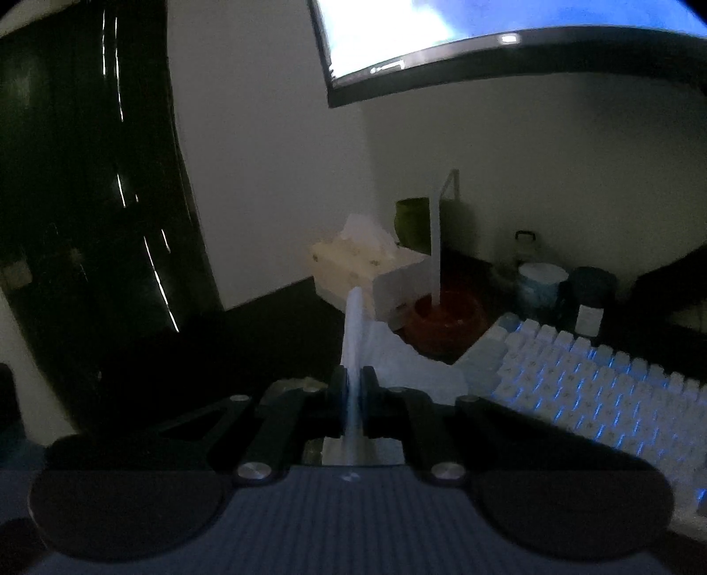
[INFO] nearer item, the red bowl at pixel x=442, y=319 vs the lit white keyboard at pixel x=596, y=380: the lit white keyboard
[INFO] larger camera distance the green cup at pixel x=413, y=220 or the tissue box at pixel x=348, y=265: the green cup
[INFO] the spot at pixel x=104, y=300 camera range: 93 cm
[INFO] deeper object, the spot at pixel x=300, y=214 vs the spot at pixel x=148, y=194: the spot at pixel x=148, y=194
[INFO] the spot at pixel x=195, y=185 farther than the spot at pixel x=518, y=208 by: 56 cm
